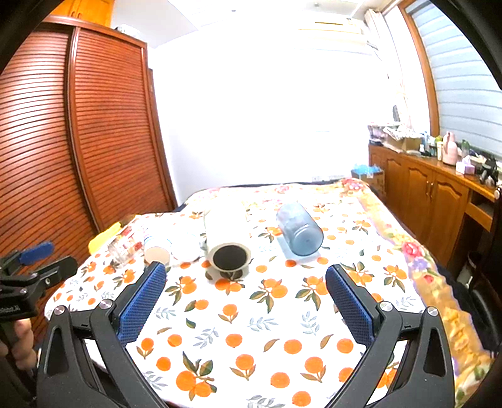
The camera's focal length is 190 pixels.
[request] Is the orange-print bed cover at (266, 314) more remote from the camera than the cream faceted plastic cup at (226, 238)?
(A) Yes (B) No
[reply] (B)
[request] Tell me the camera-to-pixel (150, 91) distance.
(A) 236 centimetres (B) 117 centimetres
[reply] (B)
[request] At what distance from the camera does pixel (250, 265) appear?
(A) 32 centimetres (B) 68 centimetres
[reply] (A)
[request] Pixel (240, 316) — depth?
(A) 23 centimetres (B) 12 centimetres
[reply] (A)
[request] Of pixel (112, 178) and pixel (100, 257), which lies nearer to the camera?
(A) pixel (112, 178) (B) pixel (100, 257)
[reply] (B)
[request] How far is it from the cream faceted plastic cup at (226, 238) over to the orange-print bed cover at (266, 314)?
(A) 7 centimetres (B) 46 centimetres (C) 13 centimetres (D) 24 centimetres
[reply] (C)
